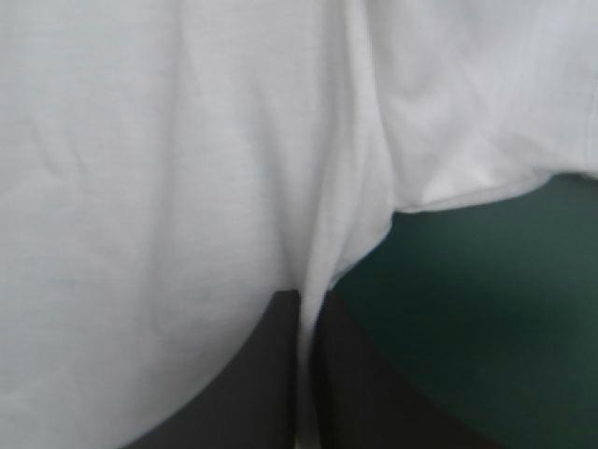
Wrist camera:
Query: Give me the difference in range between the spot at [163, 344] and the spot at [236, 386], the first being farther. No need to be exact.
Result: The spot at [163, 344] is farther by 6 centimeters.
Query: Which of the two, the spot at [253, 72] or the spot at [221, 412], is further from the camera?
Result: The spot at [253, 72] sits farther back.
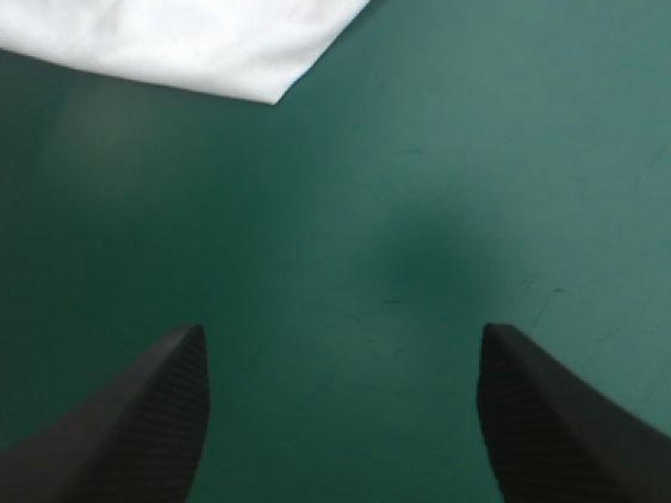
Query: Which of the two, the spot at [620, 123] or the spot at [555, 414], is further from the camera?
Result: The spot at [620, 123] sits farther back.
